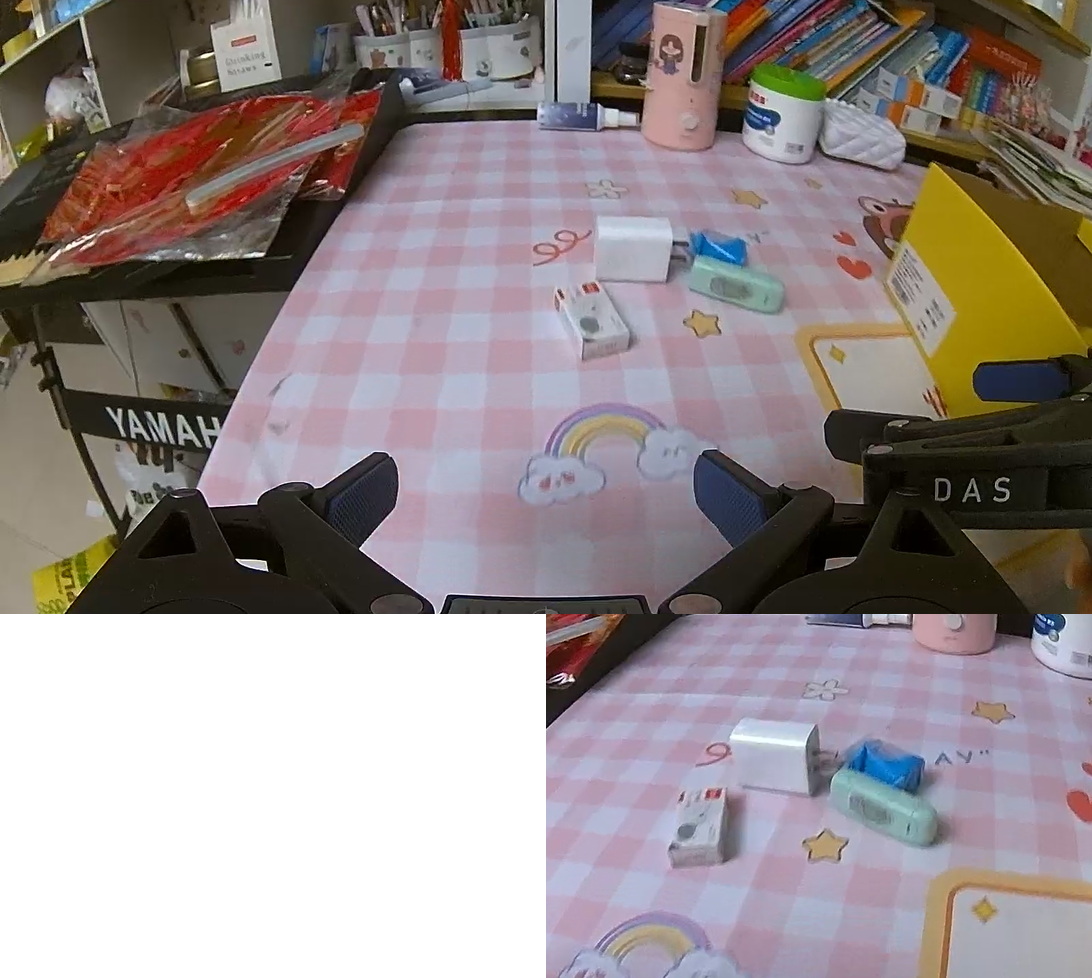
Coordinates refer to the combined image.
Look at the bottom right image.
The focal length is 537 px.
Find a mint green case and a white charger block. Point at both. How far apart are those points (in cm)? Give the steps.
Mint green case: at (884, 807), depth ≈ 30.3 cm
White charger block: at (774, 756), depth ≈ 31.7 cm
Offset across the image ≈ 7.4 cm
Depth offset = 31.7 − 30.3 = 1.4 cm
Distance = √(offset across the image² + depth offset²) = √(7.4² + 1.4²) = 7.5 cm
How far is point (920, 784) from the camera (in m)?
0.348
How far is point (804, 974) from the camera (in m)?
0.249
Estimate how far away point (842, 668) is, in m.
0.466
